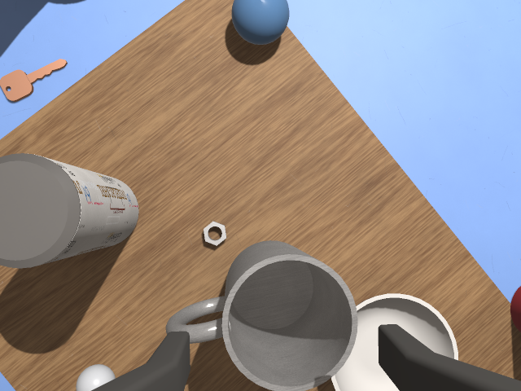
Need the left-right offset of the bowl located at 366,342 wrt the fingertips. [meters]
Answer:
0.078 meters right
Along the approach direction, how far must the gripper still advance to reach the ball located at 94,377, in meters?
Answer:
approximately 0.143 meters
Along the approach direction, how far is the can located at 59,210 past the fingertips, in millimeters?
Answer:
approximately 39 millimeters
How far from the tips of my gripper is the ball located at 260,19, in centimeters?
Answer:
approximately 22.9 centimeters
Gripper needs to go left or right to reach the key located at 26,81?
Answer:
left
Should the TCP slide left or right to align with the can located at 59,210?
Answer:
left
